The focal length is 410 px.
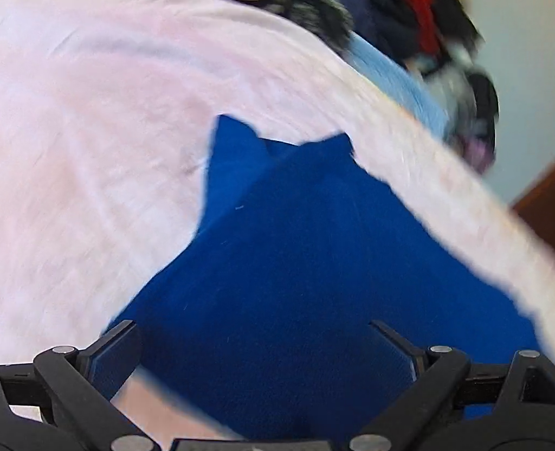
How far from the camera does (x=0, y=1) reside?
0.25 metres

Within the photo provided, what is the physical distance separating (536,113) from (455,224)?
1.98 meters

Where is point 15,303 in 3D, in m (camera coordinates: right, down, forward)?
(-0.104, 0.031, 0.137)

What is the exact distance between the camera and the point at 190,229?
0.709 feet

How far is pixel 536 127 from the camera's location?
6.206 ft

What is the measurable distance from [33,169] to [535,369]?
221mm

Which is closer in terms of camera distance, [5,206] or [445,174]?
[5,206]

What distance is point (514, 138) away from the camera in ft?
6.47

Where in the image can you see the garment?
[310,259]

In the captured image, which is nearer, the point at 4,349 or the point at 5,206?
the point at 4,349

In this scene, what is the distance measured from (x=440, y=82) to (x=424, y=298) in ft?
5.35

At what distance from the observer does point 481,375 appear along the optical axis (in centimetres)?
8.7

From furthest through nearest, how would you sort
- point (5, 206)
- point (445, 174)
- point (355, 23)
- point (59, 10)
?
1. point (355, 23)
2. point (445, 174)
3. point (59, 10)
4. point (5, 206)

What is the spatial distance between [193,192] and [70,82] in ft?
0.38

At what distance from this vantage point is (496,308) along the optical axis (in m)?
0.33

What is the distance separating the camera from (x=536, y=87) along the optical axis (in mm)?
1793

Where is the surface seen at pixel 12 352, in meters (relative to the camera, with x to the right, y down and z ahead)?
(-0.099, 0.048, 0.125)

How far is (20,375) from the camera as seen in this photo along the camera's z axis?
80 millimetres
